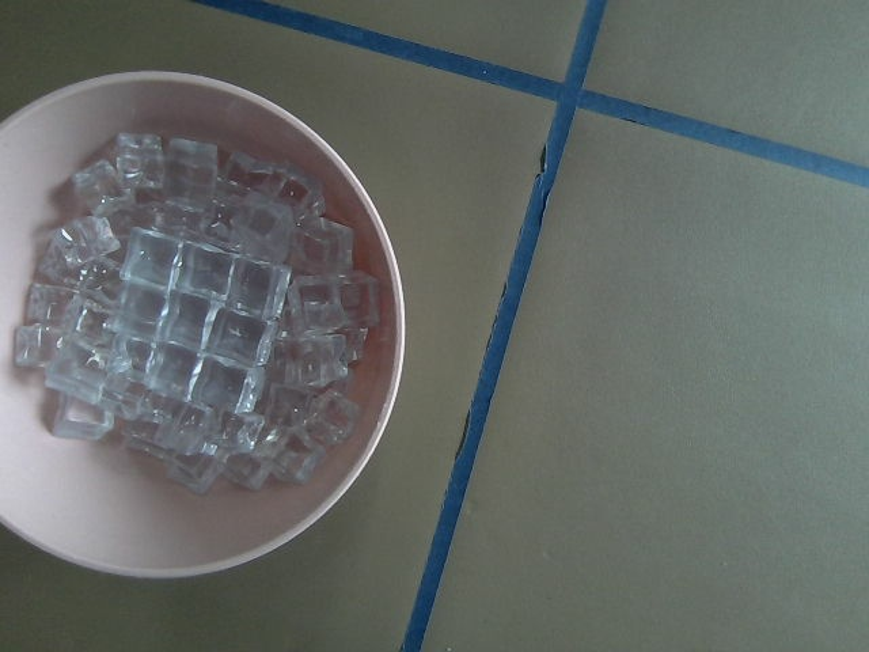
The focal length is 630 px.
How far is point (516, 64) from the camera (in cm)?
33.6
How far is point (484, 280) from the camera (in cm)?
33.9
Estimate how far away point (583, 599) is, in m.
0.34
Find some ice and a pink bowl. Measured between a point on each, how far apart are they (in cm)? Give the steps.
Ice: at (79, 420), depth ≈ 29.9 cm
Pink bowl: at (98, 505), depth ≈ 28.8 cm
Offset in the image plane ≈ 4.1 cm
Depth offset = 29.9 - 28.8 = 1.1 cm
Total distance = √(offset in the image plane² + depth offset²) = √(4.1² + 1.1²) = 4.2 cm
